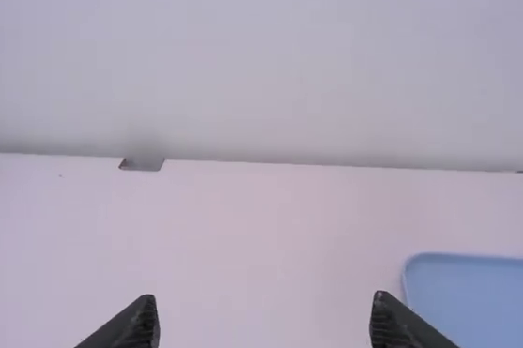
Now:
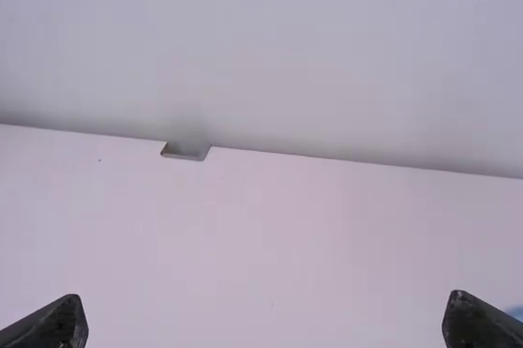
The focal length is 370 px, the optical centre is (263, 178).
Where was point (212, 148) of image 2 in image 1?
[166, 161]
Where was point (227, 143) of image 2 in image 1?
[180, 156]
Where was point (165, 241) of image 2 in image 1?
[128, 235]
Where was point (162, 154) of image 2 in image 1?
[121, 167]
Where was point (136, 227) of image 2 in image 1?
[100, 226]
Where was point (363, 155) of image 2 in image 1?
[298, 159]
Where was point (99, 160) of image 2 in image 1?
[60, 175]
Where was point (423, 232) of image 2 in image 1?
[347, 211]
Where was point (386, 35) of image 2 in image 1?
[305, 56]
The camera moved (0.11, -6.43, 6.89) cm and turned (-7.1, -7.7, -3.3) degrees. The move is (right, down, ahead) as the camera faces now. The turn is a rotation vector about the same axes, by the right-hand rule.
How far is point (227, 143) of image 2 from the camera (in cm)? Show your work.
In image 1: (180, 156)
Lens distortion: small
Without the rotation = (180, 156) rotated by (7.1, 7.7, 3.3) degrees = (233, 107)
Disparity in y = 107 - 143 = -36 px
Pixels from centre = 107 - 178 = -71 px
Depth = (focal length · move down - pixels from centre · move ahead) / disparity = (370 · (-6.43) - (-71) · 6.89) / (-36) = (-2379.1 - (-489.19)) / (-36) = -1889.91 / (-36) = 52.5 cm
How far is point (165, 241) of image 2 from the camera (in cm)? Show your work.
In image 1: (128, 235)
Lens distortion: small
Without the rotation = (128, 235) rotated by (7.1, 7.7, 3.3) degrees = (181, 181)
Disparity in y = 181 - 241 = -60 px
Pixels from centre = 181 - 178 = 3 px
Depth = (focal length · move down - pixels from centre · move ahead) / disparity = (370 · (-6.43) - 3 · 6.89) / (-60) = (-2379.1 - 20.67) / (-60) = -2399.77 / (-60) = 40.0 cm
